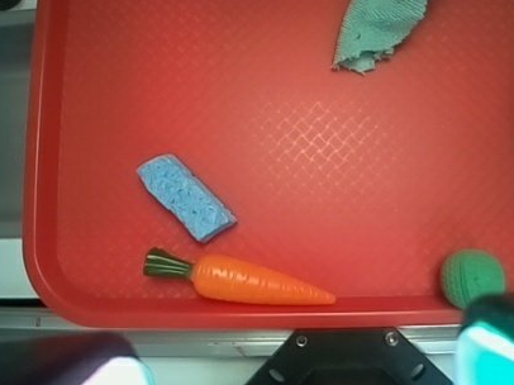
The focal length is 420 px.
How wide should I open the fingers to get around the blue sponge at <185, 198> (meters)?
Somewhere near 0.031 m.

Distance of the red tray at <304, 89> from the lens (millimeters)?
321 mm from the camera.

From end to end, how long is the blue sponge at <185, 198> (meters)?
Somewhere around 0.073 m.

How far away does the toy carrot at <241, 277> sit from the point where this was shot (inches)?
It's about 11.2 in away.

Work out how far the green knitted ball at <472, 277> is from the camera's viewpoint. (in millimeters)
About 276 mm.

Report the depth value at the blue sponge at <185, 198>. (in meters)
I'd say 0.297 m.

